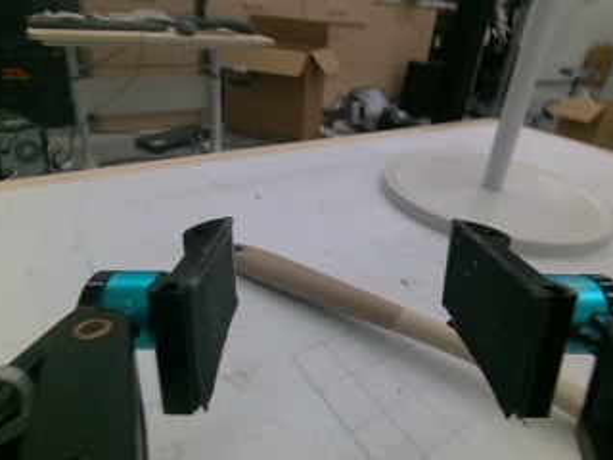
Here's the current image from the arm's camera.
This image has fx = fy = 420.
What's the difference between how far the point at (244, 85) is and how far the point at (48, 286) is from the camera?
2.24 metres
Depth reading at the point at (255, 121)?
2.59 metres
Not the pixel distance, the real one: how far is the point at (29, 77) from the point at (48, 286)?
2.63 metres
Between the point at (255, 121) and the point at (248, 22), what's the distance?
0.61 metres
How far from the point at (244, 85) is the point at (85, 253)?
2.39 metres
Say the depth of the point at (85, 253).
0.27 metres
